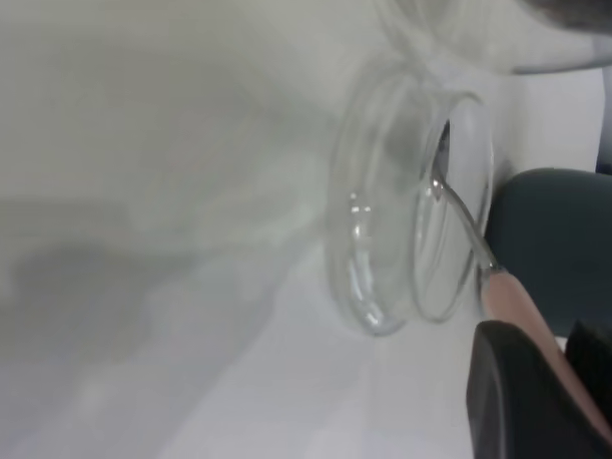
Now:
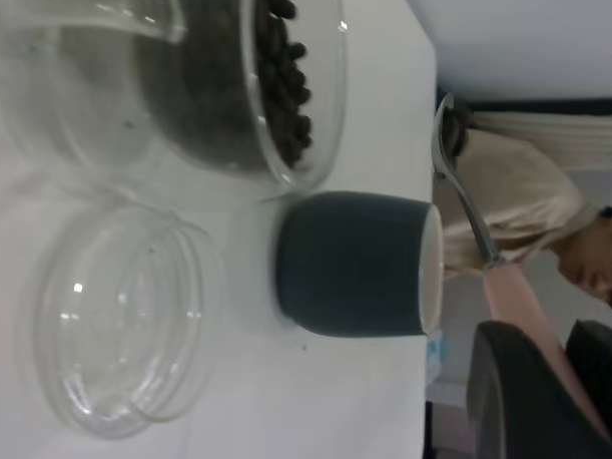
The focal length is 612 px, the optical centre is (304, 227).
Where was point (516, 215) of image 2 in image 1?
out of view
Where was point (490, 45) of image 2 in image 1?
out of view
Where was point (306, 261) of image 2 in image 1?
[529, 230]
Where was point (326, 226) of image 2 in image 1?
[558, 196]
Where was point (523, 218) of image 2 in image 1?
out of view
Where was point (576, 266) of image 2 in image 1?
out of view
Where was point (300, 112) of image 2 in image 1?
out of view
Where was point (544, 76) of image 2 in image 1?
out of view
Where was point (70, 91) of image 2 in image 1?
out of view
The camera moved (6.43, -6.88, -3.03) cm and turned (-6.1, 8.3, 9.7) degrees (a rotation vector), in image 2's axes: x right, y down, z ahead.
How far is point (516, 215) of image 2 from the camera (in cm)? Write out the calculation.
Same point in image 1: out of view, so can't triangulate
Depth ≈ 110.3 cm
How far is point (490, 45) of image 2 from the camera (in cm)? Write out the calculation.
Same point in image 1: out of view, so can't triangulate
Depth ≈ 91.1 cm
